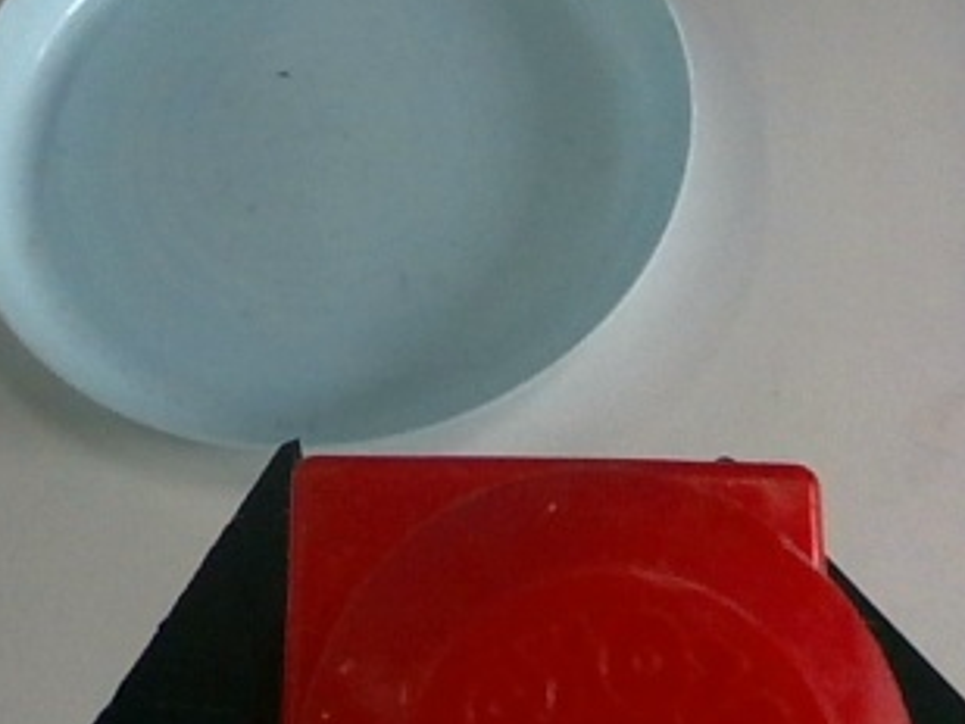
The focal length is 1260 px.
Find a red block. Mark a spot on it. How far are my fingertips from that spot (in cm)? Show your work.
Where the fingertips would meet: pixel (502, 493), depth ~ 10.1 cm
Red block: pixel (594, 700), depth ~ 6.0 cm
Forward = object depth - fingertip depth = 6.0 - 10.1 = -4.1 cm
Right of the fingertips ~ 0.1 cm
Down from the fingertips ~ 0.1 cm
Distance = sqrt(forward**2 + right**2 + down**2) = sqrt((-4.1)**2 + 0.1**2 + 0.1**2) = 4.1 cm
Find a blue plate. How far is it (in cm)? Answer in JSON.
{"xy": [320, 129], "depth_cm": 32.4}
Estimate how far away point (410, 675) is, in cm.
6.3
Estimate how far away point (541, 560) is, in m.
0.066
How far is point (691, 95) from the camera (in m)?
0.302
